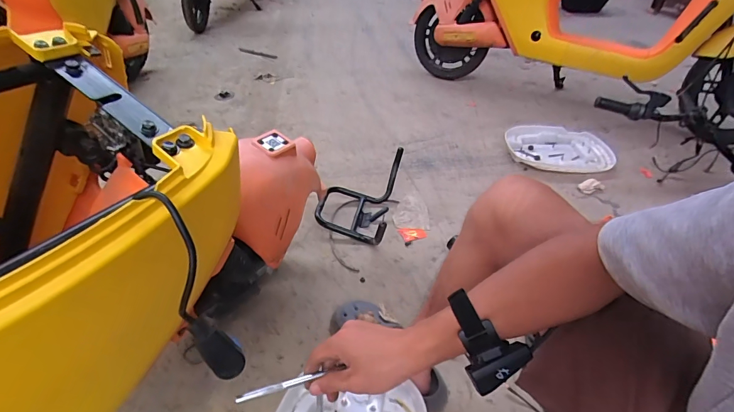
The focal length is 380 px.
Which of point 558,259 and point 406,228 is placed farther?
point 406,228

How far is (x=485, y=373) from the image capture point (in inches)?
15.47

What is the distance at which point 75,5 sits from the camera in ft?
4.277

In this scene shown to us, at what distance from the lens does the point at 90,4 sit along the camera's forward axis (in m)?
1.350

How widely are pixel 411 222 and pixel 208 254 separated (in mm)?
682

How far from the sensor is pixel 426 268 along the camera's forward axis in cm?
94.9

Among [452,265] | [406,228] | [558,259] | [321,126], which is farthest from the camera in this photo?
[321,126]

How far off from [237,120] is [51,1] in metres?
0.684

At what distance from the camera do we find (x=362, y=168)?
4.216 ft

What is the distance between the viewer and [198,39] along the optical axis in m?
2.347

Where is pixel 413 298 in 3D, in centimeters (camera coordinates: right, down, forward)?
(11.0, 21.7, 87.9)

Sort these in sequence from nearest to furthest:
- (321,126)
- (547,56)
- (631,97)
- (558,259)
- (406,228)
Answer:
(558,259), (406,228), (321,126), (547,56), (631,97)

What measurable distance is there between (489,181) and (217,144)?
106.3 cm

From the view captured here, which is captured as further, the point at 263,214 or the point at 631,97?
the point at 631,97

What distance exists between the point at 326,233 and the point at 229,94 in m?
1.042

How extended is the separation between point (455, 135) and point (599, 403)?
121.5 centimetres

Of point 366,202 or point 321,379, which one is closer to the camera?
point 321,379

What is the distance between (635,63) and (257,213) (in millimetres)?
1572

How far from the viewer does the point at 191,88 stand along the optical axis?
175.9 centimetres

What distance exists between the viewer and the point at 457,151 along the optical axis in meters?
1.405

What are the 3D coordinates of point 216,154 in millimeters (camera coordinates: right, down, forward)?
(-139, -48, 345)

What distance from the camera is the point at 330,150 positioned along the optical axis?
1.388 metres

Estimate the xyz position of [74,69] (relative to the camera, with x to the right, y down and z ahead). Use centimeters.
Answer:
(-28.2, -13.2, 36.1)
